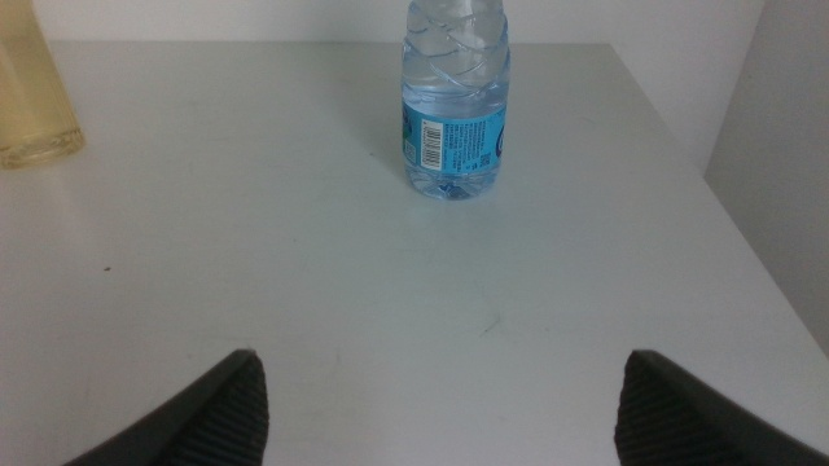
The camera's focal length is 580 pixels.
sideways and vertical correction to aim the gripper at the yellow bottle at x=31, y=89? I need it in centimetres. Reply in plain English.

Translate 26.6cm to the left and 2.3cm up.

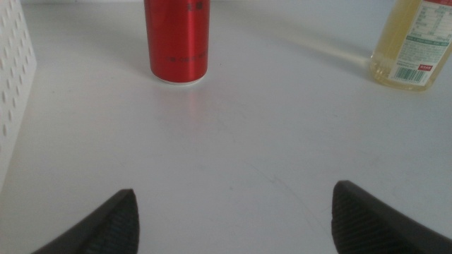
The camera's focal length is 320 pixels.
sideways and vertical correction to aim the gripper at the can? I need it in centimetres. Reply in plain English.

Translate 4.7cm to the left and 4.3cm up.

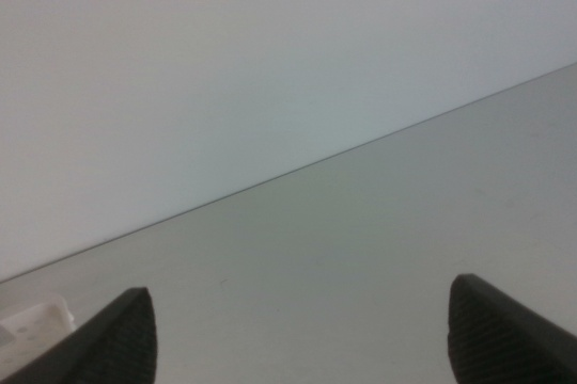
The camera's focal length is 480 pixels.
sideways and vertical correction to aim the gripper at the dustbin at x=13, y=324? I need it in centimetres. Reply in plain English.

Translate 23.7cm to the left and 17.9cm down.

